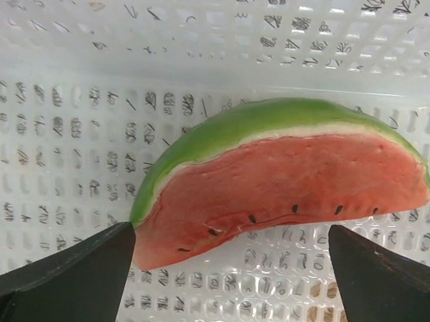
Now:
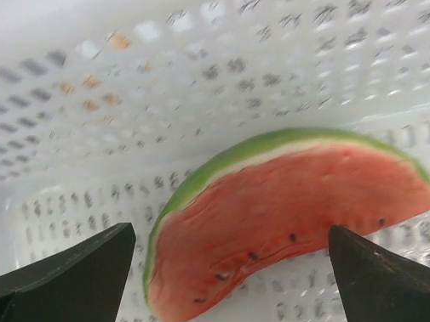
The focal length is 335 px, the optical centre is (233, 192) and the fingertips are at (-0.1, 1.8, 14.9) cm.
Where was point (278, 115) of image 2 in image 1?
[286, 62]
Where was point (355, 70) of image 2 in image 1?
[382, 42]
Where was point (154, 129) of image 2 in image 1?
[154, 36]
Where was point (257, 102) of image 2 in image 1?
[273, 42]
